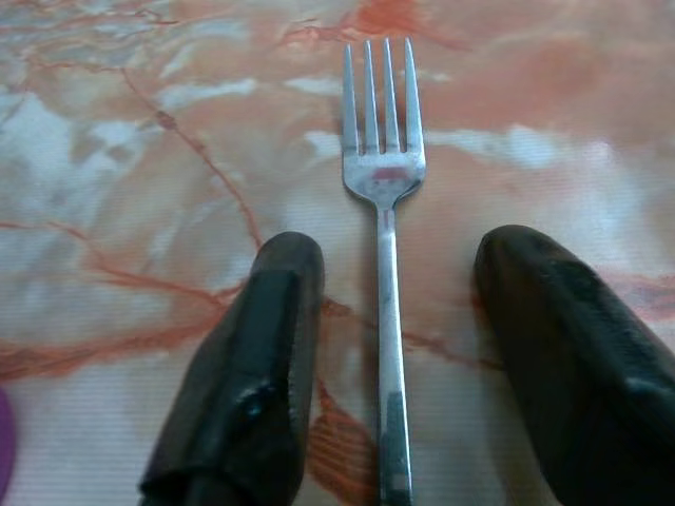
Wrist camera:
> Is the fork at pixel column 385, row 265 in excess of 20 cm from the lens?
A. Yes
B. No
B
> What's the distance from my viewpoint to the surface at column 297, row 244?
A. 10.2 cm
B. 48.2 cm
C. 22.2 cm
A
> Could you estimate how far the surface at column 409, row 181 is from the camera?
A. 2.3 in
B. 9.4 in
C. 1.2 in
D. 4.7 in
D
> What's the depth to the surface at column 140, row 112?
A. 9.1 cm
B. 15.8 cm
B
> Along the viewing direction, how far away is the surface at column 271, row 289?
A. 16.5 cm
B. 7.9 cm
B
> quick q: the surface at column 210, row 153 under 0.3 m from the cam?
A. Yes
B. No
A
